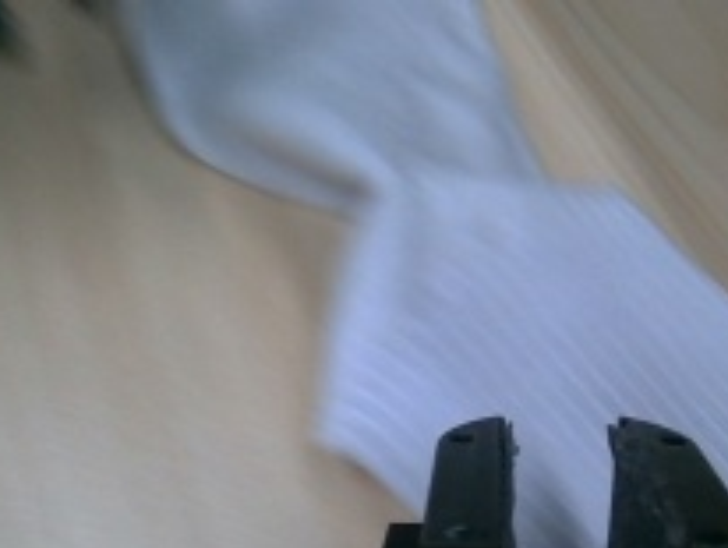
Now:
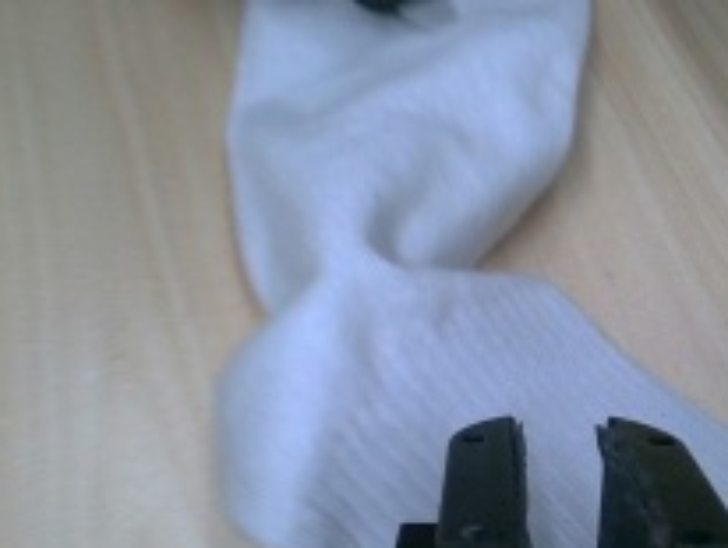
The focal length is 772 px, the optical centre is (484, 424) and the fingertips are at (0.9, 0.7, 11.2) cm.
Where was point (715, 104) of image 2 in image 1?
[611, 131]
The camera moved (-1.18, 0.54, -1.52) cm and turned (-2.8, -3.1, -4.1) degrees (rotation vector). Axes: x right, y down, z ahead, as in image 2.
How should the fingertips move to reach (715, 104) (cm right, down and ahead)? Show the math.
Same point in image 1: (611, 131)
Lens distortion: small
With the camera's turn undone = (611, 131) rotated by (2.8, 3.1, 4.1) degrees = (680, 95)
Disparity in x = 680 - 715 = -35 px
Pixels from centre = 680 - 484 = 196 px
Depth = (focal length * move right - pixels from centre * move ahead) / disparity = (772 * (-1.18) - 196 * (-1.52)) / (-35) = (-910.96 - (-297.92)) / (-35) = -613.04 / (-35) = 17.5 cm
Right of the camera = (x - centre x) * depth / focal length = (715 - 484) * 17.5 / 772 = 5.2 cm
Down from the camera = (y - centre y) * depth / focal length = (104 - 424) * 17.5 / 772 = -7.3 cm
From the fingertips = (right, down, depth) - fingertips = (5.2, -7.3, 17.5) - (0.9, 0.7, 11.2) = (4.3, -8.0, 6.3) cm
Would the fingertips close on that exact spot? no
